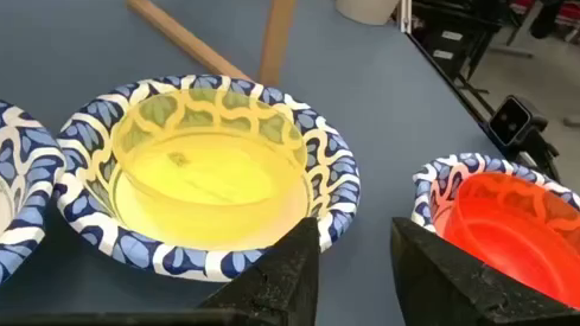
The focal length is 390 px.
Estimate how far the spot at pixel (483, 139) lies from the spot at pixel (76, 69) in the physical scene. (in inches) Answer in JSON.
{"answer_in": 16.9}
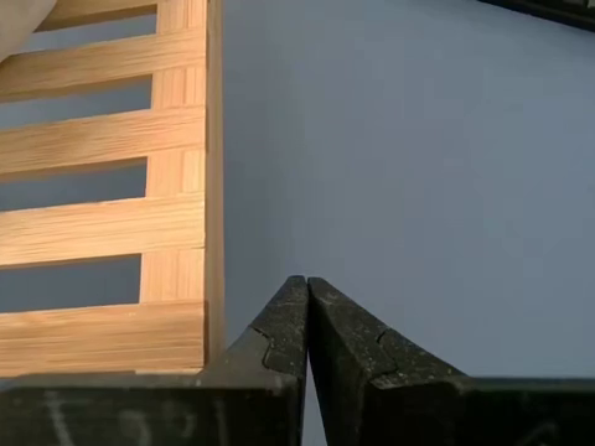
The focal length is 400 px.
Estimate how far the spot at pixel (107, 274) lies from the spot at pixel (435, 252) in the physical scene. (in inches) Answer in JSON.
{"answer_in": 8.9}
